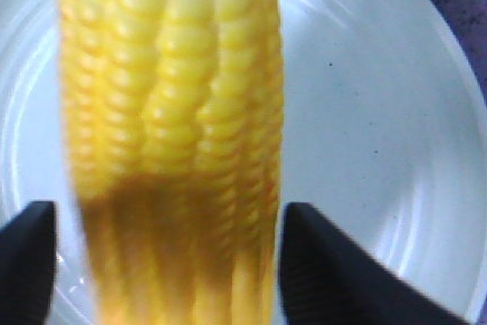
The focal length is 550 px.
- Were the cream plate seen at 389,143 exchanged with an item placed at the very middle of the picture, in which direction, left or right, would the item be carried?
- Right
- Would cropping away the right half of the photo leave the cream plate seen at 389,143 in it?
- No
